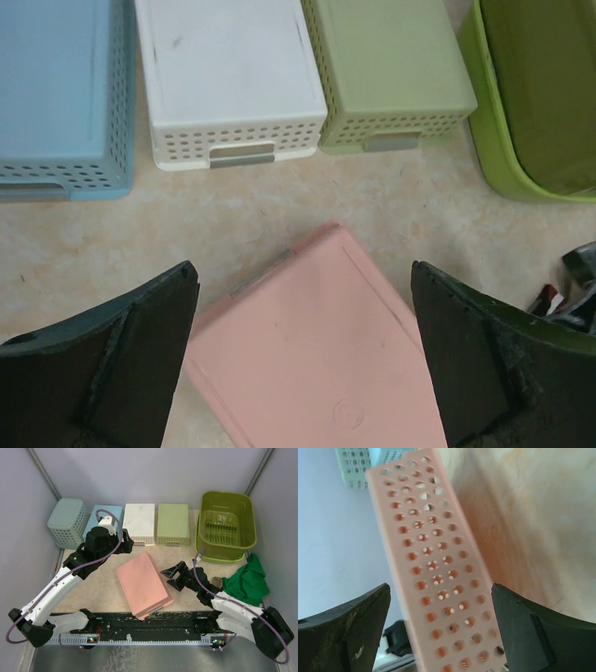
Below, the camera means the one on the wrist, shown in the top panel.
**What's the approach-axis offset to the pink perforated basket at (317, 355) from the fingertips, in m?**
About 0.033 metres.

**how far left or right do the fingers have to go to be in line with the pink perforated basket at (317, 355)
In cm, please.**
1.1 centimetres right.

